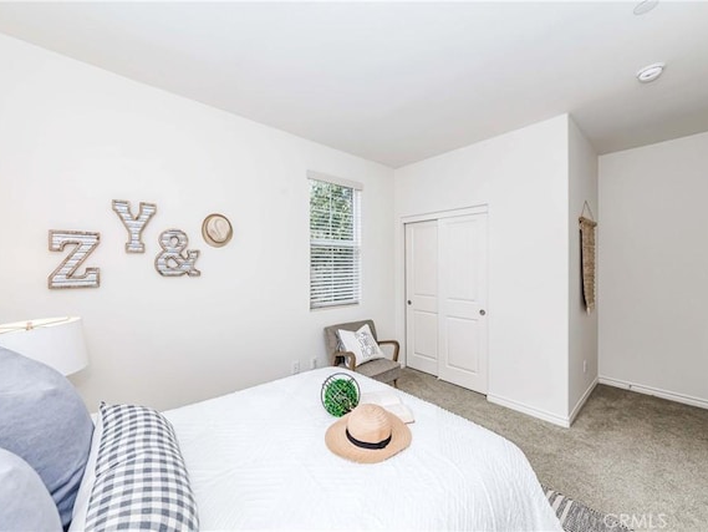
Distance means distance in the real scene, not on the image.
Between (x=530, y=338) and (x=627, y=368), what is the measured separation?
1.64 m

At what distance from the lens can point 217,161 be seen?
2.72 m

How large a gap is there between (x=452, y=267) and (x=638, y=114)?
2155 millimetres

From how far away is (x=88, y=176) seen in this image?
2160 mm

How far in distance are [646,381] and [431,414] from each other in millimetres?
3378

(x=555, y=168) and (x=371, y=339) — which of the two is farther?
(x=371, y=339)

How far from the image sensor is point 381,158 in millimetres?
3912

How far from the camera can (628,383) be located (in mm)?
3499

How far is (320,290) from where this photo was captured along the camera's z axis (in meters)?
3.56

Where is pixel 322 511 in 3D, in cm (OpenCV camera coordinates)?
(-10, 81, 104)

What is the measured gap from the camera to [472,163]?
3425 millimetres

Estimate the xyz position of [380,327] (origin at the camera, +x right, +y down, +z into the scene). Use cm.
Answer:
(36, 80, 413)

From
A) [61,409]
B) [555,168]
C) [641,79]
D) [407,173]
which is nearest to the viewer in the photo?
[61,409]

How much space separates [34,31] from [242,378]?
269cm

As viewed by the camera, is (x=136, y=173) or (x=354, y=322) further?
(x=354, y=322)

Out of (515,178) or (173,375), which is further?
(515,178)

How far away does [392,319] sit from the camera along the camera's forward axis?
4304 mm

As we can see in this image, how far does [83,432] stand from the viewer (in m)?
1.17

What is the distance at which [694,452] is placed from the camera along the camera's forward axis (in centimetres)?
226

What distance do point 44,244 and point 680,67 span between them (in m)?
4.28

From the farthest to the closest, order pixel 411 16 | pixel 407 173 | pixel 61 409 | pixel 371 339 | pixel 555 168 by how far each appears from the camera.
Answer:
pixel 407 173 > pixel 371 339 > pixel 555 168 > pixel 411 16 > pixel 61 409

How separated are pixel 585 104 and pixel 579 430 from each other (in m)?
2.75

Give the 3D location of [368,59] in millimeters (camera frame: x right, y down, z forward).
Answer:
(104, -1341, 2032)
